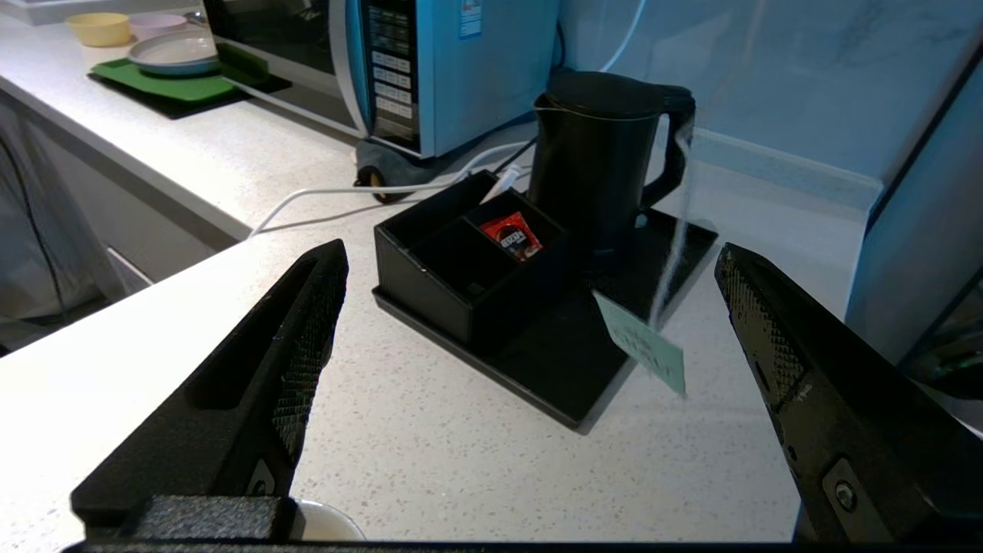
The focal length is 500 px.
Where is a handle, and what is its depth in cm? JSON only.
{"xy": [680, 104], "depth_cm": 49.3}
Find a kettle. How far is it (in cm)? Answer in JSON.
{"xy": [599, 108], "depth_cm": 45.1}
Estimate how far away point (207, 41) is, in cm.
101.3
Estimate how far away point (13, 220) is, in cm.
124.4
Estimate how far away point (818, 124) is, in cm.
72.3
